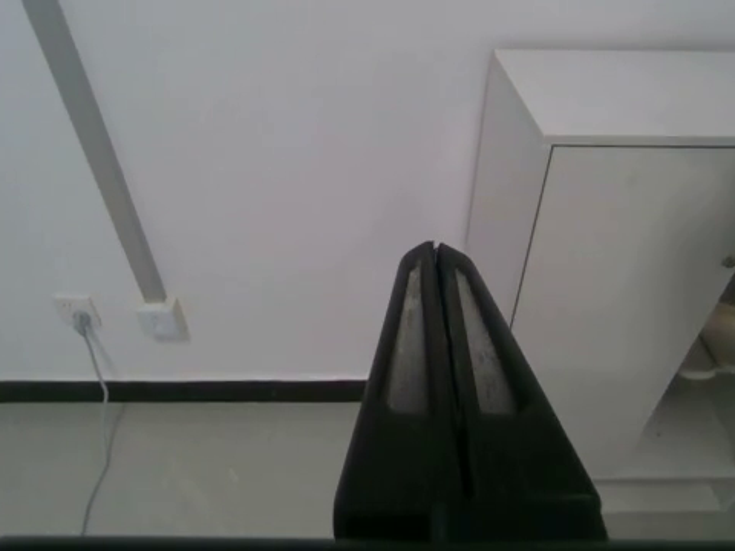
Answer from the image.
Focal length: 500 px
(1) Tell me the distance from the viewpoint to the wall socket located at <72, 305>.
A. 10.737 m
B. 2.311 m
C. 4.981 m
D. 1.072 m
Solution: D
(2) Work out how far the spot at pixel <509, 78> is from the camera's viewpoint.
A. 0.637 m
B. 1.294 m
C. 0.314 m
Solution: A
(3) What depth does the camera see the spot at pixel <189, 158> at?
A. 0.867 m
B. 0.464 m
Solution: A
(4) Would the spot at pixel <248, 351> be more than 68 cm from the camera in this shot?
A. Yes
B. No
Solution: A
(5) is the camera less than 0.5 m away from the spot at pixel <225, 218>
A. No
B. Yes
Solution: A
